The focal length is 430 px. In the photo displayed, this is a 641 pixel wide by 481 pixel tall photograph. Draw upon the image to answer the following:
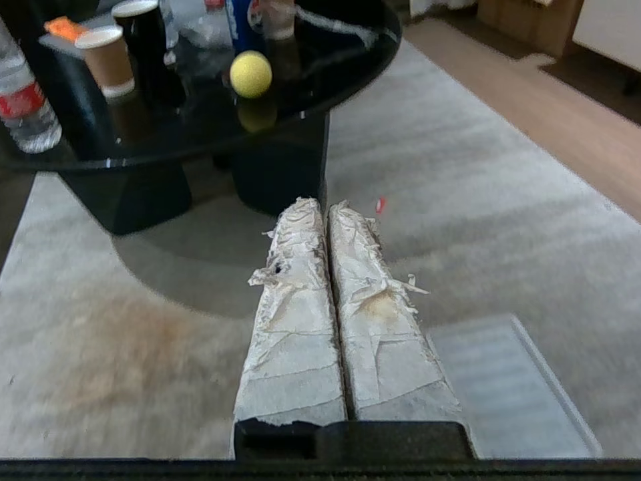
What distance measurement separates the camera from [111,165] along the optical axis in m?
0.573

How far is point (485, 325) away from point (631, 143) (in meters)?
0.807

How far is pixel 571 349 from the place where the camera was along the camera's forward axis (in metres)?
0.807

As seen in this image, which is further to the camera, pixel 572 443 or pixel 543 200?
pixel 543 200

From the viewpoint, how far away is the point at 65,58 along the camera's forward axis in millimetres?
897

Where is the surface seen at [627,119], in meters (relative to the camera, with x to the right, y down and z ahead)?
(0.910, -0.361, 1.345)

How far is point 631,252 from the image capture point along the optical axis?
38.03 inches

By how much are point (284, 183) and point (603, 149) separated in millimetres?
907

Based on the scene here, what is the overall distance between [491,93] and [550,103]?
184 millimetres

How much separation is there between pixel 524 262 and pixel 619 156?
532 millimetres

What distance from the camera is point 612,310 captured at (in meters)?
0.862

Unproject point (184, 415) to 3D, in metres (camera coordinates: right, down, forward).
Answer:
(-0.245, 0.314, 0.751)

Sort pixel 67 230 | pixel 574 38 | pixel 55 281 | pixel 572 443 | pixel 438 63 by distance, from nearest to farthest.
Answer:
pixel 572 443
pixel 55 281
pixel 67 230
pixel 574 38
pixel 438 63

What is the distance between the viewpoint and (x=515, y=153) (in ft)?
4.111

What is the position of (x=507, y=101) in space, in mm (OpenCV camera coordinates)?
(615, -462, 1474)

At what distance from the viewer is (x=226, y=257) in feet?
3.360

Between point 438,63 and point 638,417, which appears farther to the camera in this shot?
point 438,63

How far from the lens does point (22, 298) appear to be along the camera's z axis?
0.967 metres

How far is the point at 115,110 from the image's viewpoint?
69.1 cm

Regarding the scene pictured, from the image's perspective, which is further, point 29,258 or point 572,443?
point 29,258

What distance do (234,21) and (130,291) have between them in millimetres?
623

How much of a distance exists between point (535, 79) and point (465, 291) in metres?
1.033

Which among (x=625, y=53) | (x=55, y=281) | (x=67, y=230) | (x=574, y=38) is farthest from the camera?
(x=574, y=38)
